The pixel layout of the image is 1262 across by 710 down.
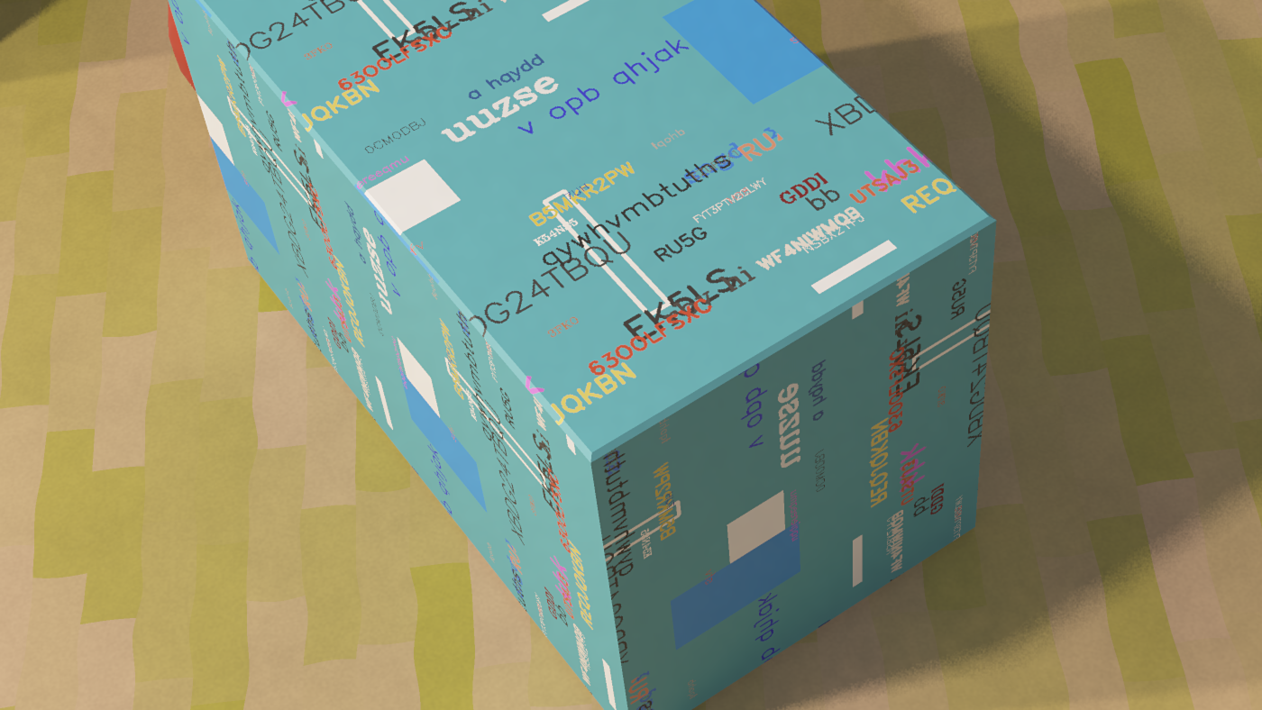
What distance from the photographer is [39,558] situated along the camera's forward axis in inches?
16.39

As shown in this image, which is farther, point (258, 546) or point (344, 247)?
point (258, 546)

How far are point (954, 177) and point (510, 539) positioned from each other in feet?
0.410

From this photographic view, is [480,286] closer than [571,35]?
Yes

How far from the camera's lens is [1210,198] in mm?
447

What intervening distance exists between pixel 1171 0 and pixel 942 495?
0.143 meters

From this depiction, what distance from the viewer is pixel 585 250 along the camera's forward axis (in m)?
0.344

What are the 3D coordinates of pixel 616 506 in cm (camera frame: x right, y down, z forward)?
(-0.2, 2.1, 33.3)

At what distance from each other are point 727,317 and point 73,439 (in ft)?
0.498

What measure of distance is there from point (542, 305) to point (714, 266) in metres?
0.025

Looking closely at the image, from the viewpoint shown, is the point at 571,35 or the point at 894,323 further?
the point at 571,35

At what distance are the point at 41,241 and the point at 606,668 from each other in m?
0.159

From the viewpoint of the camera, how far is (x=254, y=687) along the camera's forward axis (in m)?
0.397

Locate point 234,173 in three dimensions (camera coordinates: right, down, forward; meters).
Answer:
(-0.071, -0.032, 0.425)

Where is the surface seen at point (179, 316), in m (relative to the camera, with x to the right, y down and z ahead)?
(-0.085, -0.007, 0.448)

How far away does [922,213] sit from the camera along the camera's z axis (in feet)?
1.128

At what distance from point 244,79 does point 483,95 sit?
43 mm

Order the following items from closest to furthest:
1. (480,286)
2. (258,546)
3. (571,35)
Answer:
(480,286) < (571,35) < (258,546)

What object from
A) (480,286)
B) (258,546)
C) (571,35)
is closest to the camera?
(480,286)

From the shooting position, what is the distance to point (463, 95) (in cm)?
36.5

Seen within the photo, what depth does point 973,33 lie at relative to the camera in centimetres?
47.8

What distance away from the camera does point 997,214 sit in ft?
1.471

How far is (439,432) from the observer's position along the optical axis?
1.279 ft
